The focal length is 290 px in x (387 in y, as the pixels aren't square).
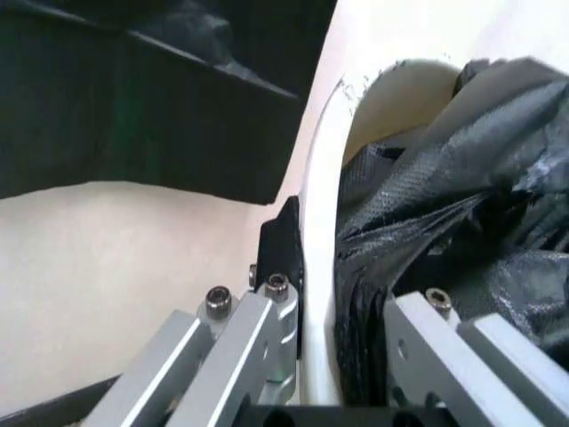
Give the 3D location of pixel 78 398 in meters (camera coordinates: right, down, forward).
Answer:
(-0.322, 0.216, 0.449)

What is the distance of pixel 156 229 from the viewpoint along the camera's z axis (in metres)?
0.391

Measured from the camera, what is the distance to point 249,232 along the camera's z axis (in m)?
0.499

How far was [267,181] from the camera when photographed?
0.383m

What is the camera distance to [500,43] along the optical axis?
670mm

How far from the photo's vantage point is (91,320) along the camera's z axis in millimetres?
398

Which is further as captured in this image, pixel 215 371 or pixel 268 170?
pixel 268 170

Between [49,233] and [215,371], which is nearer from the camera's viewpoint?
[215,371]

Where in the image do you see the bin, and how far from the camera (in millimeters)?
(318,223), 102 millimeters

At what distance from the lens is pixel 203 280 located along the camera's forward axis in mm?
489

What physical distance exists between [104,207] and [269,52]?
0.234m

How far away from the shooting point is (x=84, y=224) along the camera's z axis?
1.089ft

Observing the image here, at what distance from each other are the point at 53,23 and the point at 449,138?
10.41 inches

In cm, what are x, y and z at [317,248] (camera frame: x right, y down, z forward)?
(1.2, 0.9, 9.9)

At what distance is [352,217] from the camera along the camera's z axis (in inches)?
4.25

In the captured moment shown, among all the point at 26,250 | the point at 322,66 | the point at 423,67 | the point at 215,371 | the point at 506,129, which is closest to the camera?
the point at 215,371

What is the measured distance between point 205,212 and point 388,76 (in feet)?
1.103

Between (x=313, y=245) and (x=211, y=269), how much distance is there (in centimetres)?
41.4

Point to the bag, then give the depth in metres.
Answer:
(444, 177), 0.112 metres
